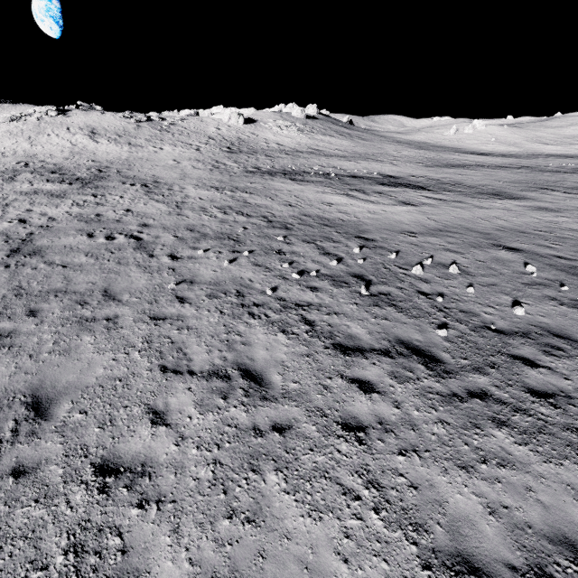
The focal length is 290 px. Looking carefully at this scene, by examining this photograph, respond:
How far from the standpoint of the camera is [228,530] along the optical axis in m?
3.92

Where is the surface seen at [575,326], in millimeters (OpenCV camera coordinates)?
(8062, 1054, 8125)

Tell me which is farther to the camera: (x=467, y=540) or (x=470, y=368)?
(x=470, y=368)

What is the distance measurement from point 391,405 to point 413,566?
2447 mm

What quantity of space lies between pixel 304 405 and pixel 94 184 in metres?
24.4

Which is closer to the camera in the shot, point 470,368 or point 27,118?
point 470,368

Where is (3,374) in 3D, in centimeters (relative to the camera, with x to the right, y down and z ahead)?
(-618, 185, 625)

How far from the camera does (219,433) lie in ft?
16.9

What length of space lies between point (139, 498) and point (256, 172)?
95.9 ft

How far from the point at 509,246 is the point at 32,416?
1772 cm

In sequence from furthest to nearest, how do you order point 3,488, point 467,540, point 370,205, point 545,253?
1. point 370,205
2. point 545,253
3. point 3,488
4. point 467,540

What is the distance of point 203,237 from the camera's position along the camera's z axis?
13438 mm

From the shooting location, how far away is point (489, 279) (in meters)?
10.5

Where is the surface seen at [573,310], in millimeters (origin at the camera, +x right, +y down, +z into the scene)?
(8699, 650, 8852)

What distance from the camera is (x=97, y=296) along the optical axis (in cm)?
898

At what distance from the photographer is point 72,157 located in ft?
102

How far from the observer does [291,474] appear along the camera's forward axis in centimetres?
456

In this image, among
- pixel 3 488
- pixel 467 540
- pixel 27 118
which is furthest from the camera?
pixel 27 118

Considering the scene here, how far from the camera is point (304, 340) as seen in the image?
736 cm

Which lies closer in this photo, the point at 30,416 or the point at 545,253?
the point at 30,416

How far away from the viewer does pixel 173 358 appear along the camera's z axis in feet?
22.2

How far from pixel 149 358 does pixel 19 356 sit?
9.93ft

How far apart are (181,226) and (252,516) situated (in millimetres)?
13399
